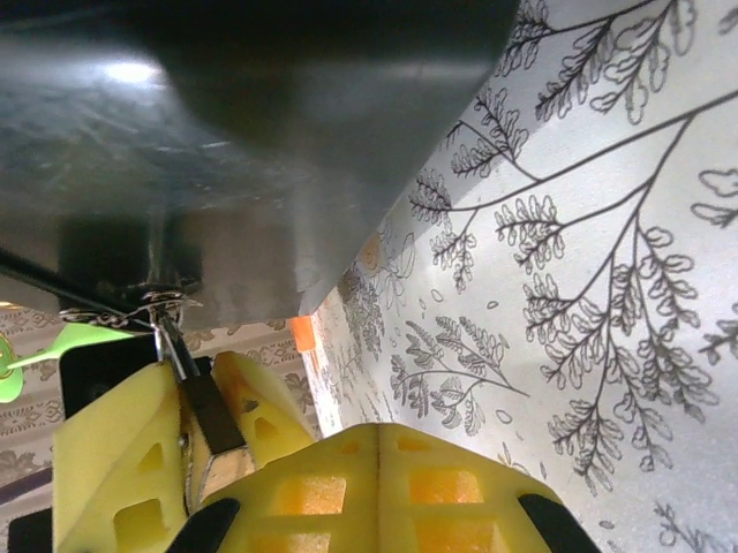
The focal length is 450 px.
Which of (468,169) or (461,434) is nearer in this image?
(468,169)

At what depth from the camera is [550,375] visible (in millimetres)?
83

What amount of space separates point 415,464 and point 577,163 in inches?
2.08

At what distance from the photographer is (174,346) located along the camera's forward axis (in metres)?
0.12

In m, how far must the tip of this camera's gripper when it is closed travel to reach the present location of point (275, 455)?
0.03

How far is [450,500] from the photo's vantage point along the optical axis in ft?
0.24

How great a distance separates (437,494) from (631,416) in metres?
0.03

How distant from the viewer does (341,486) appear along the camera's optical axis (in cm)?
7.1

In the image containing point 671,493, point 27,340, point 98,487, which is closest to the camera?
point 671,493

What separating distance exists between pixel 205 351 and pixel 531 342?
0.70m

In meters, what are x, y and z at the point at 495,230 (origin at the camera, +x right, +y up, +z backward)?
(0.025, 0.009, -0.090)

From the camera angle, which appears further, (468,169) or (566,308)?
(468,169)

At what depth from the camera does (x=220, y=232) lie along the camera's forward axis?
84mm

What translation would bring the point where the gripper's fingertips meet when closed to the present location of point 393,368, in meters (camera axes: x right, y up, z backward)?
(0.008, -0.003, -0.096)

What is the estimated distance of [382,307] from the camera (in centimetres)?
18.3

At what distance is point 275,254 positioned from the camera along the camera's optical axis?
4.08 inches

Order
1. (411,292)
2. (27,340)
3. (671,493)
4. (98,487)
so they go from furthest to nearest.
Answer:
(27,340)
(411,292)
(98,487)
(671,493)

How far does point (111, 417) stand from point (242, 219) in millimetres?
58

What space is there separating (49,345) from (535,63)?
0.80 metres

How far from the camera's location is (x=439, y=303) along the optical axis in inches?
4.93

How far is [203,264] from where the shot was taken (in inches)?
4.10

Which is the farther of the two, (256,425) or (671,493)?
(256,425)

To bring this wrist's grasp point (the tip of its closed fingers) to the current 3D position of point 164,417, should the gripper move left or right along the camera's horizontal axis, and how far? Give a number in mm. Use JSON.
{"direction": "left", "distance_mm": 45}

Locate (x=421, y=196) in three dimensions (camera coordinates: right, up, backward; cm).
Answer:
(1.3, 2.1, -12.1)

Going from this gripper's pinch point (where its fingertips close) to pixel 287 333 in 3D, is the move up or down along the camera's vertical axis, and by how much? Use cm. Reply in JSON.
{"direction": "down", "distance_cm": 5.9}

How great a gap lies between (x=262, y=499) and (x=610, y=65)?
0.07m

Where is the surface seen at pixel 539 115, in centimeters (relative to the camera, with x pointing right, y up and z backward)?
(2.6, 2.5, -7.0)
